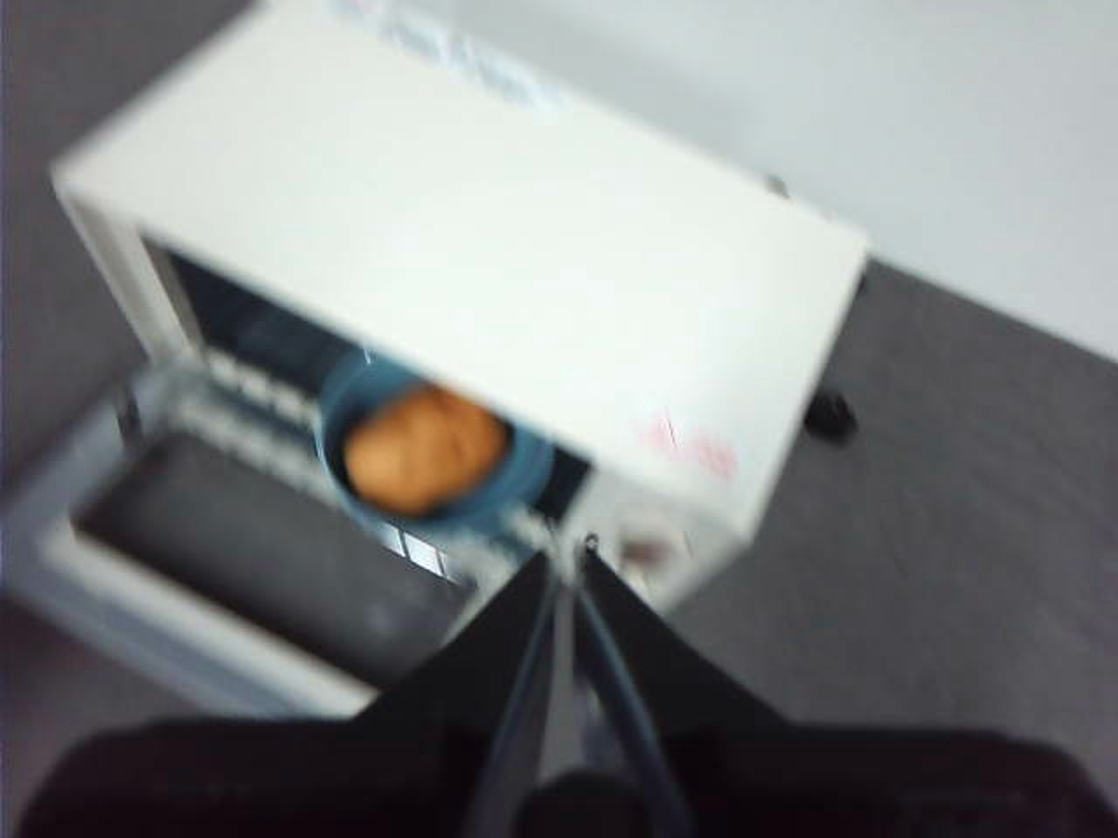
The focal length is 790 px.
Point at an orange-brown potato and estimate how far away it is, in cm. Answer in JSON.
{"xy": [428, 446], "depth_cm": 39.6}
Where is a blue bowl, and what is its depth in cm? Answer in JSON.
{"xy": [362, 383], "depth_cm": 40.3}
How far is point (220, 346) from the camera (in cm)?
48.0
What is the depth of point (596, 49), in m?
0.643
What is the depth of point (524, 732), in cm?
9.5
